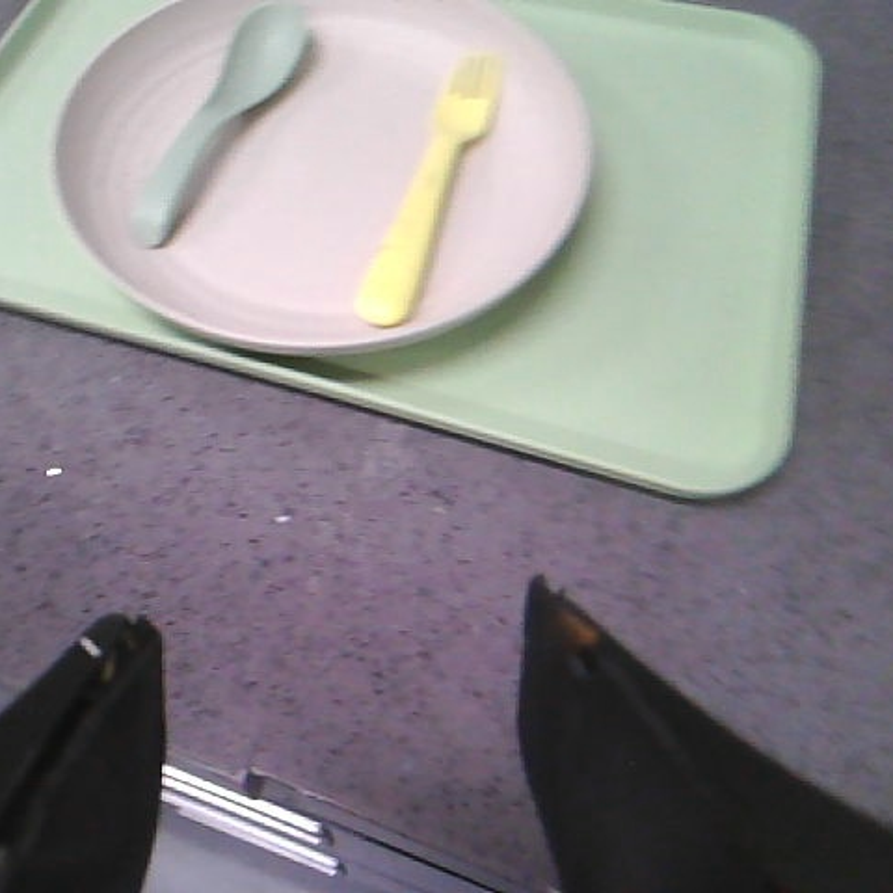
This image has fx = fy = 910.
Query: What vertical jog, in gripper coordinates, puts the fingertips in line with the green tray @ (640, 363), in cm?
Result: 3.1 centimeters down.
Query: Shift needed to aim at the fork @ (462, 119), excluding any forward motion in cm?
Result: 6.0 centimeters right; 5.4 centimeters up.
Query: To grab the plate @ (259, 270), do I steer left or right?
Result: Left.
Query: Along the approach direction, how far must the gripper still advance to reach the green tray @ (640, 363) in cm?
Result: 24.2 centimeters.
